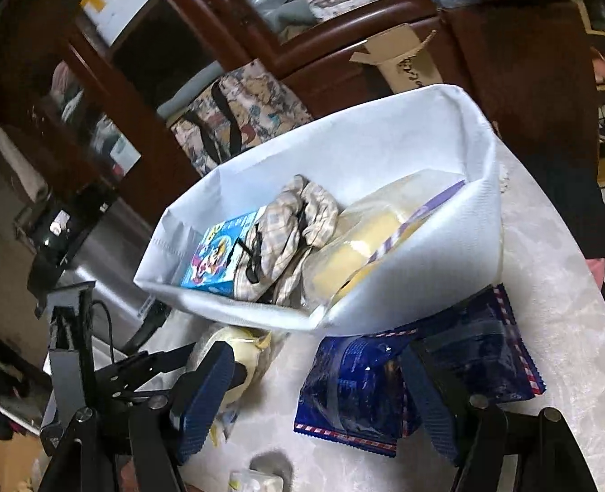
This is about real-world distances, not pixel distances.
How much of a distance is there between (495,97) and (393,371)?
61.2cm

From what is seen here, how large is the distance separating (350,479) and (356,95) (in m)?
0.632

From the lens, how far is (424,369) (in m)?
0.082

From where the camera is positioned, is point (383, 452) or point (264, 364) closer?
point (383, 452)

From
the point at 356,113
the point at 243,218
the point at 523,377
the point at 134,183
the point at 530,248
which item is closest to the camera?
the point at 523,377

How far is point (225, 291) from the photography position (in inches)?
9.10

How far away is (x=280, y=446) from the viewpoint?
0.520ft

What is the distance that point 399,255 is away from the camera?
0.362 feet

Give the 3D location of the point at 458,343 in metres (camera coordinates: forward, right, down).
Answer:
(0.123, 0.082, 0.050)

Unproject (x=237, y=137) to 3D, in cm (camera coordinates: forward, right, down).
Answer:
(51.3, -12.8, -21.6)

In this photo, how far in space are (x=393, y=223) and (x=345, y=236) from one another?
27 mm

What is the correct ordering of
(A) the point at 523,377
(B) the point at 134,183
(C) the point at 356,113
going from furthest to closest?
(B) the point at 134,183 → (C) the point at 356,113 → (A) the point at 523,377

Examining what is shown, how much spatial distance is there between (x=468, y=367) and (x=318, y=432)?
0.329 ft

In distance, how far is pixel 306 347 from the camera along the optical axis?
0.689ft

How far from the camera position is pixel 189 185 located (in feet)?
2.561

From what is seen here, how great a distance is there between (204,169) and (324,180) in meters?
0.413

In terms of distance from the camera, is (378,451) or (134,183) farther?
(134,183)

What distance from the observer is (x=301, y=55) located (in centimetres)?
48.9

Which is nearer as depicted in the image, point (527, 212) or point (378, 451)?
point (378, 451)

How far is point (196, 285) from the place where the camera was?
256 millimetres

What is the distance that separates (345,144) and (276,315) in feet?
0.511

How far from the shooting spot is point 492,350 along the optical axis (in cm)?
10.9

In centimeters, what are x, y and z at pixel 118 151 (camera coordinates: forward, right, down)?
(77.0, -63.2, -33.9)
